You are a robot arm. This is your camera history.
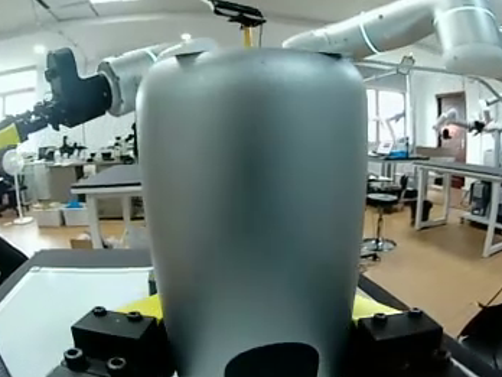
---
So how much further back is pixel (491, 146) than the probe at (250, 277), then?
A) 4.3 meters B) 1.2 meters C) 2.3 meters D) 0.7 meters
A
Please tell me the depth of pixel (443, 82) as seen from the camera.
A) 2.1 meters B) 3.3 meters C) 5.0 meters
C
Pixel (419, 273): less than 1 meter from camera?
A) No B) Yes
A
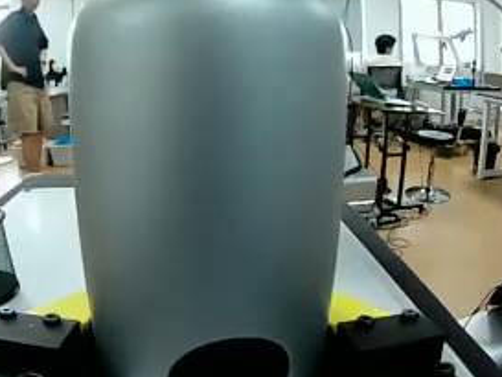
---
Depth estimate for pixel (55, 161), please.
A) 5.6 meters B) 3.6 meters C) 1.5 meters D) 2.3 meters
B
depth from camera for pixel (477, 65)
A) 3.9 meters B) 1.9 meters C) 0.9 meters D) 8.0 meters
A
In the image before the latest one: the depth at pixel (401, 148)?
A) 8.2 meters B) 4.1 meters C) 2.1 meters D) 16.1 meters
B
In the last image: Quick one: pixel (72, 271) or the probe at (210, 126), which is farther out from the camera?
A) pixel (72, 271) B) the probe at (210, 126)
A
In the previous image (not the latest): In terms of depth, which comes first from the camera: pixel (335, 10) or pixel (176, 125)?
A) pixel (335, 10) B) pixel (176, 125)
B
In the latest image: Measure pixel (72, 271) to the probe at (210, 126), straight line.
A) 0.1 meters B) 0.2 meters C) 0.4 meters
C
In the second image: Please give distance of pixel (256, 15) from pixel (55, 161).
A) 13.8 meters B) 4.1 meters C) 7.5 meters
B
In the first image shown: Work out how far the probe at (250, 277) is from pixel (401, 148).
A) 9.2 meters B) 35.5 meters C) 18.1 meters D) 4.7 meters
D
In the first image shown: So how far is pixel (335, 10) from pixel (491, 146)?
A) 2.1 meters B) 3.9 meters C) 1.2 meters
B
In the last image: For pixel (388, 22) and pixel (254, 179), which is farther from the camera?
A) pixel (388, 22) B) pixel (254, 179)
A
